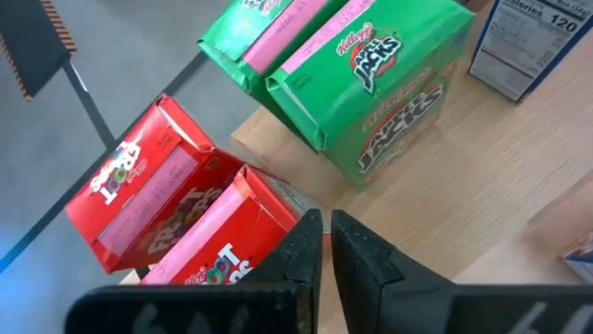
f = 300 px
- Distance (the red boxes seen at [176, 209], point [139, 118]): 173 centimeters
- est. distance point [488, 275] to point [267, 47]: 32 centimeters
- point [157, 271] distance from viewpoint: 12 centimeters
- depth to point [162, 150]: 13 centimeters
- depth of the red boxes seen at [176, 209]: 14 centimeters
